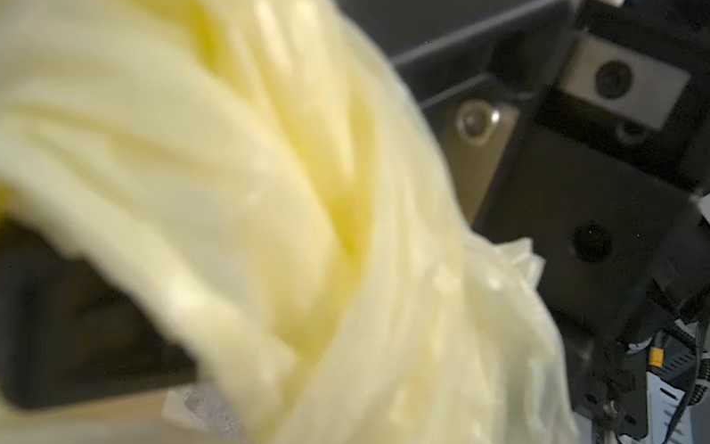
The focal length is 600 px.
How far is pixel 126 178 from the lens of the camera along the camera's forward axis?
4.4cm

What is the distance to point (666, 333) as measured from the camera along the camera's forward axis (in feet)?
1.685

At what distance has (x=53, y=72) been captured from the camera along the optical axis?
46 mm

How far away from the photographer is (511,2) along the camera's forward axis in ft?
0.265

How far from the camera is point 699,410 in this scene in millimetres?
512

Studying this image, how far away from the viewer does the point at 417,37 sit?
0.074 meters

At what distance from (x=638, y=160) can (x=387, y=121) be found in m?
0.064

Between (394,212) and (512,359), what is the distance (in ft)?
0.158

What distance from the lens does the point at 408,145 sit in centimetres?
6.2

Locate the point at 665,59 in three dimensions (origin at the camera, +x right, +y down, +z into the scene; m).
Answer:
(0.049, -0.024, 0.100)

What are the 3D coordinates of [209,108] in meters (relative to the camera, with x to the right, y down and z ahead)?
(-0.012, -0.008, 0.047)

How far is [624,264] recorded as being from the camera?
110mm

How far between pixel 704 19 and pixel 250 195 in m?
0.148

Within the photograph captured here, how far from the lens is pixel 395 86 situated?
6.3cm

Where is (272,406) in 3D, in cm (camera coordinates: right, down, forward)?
(-0.8, 1.6, 5.5)

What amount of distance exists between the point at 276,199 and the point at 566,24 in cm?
5.5
